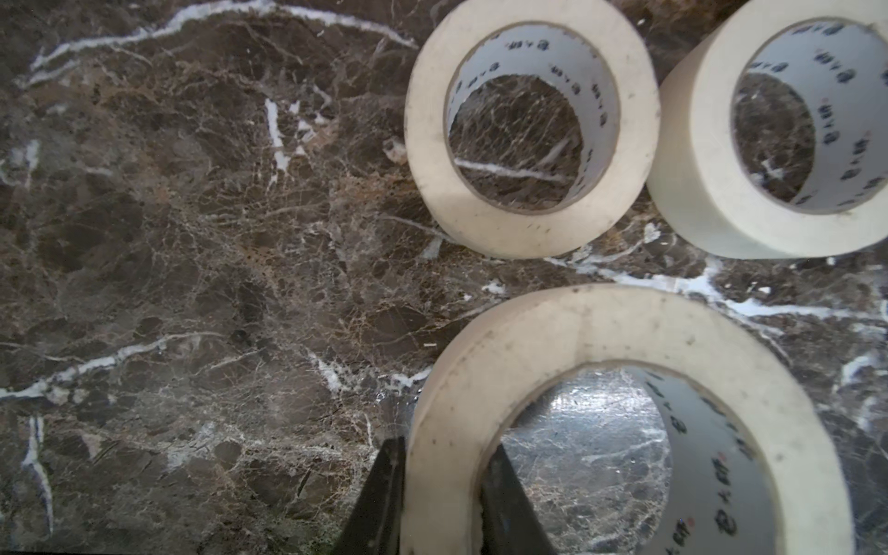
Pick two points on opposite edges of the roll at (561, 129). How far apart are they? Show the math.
Actual span ≈ 11.4 cm
Edge pixels: (405, 129), (657, 129)
Apparent span = 657 - 405 = 252 px
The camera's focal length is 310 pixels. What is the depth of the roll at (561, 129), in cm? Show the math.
Depth = focal length × actual span / apparent span = 310 × 11.4 / 252 = 14.0 cm
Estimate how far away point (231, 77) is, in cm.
18.0
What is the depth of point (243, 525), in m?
0.191
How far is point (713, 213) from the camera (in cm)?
14.4
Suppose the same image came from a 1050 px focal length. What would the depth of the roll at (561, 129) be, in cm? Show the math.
Depth = focal length × actual span / apparent span = 1050 × 11.4 / 252 = 47.5 cm
